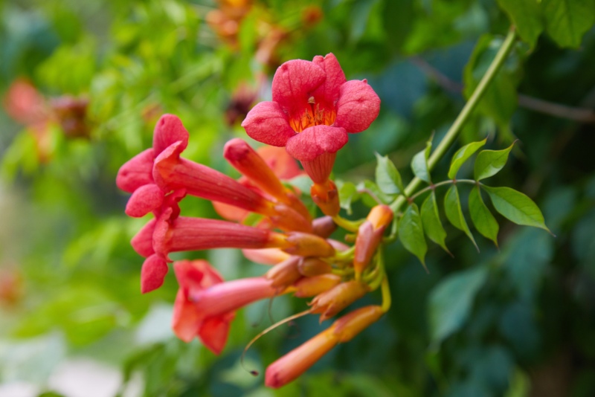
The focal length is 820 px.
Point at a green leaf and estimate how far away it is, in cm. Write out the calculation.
Position in the image: (454, 302)
Edges: (431, 337), (475, 268)
Size in pixels = √((475 - 431)² + (337 - 268)²) = 82 px
Real size ≈ 4.1 cm
Distance = focal length × real size / size in pixels = 820 × 4.1 / 82 = 41.0 cm
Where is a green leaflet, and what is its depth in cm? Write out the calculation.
Position in the image: (457, 212)
Edges: (447, 191), (477, 250)
Size in pixels = √((477 - 447)² + (250 - 191)²) = 66 px
Real size ≈ 2.4 cm
Distance = focal length × real size / size in pixels = 820 × 2.4 / 66 = 29.8 cm
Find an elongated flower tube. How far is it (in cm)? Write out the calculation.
Position in the image: (201, 236)
Edges: (135, 236), (294, 244)
Size in pixels = √((294 - 135)² + (244 - 236)²) = 159 px
Real size ≈ 6.0 cm
Distance = focal length × real size / size in pixels = 820 × 6.0 / 159 = 30.9 cm
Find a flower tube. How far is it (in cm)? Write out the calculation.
Position in the image: (320, 346)
Edges: (265, 383), (379, 307)
Size in pixels = √((379 - 265)² + (383 - 307)²) = 137 px
Real size ≈ 5.3 cm
Distance = focal length × real size / size in pixels = 820 × 5.3 / 137 = 31.7 cm
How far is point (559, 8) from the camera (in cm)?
32.4
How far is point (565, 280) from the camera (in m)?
0.510
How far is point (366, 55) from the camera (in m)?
0.469
